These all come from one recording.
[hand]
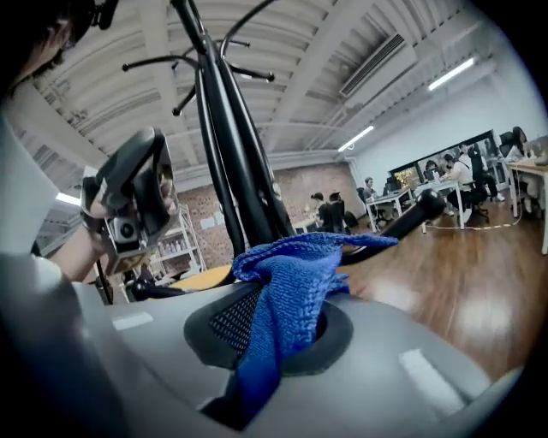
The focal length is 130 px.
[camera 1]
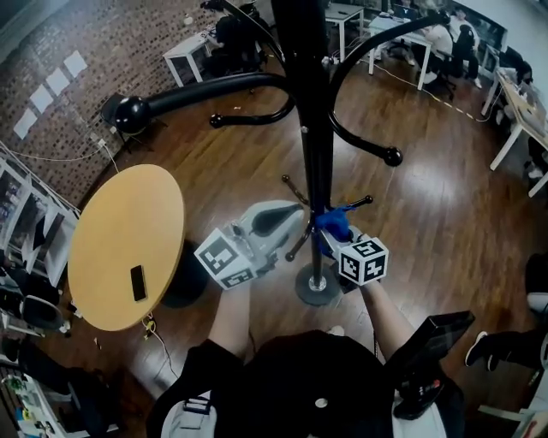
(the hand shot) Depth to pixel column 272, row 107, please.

1.97m

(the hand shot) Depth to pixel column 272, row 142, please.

2.69m

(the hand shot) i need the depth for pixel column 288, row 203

3.59m

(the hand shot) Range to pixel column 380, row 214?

2.99m

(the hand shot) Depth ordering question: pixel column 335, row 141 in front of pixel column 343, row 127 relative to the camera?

no

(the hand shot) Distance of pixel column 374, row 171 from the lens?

3.72m

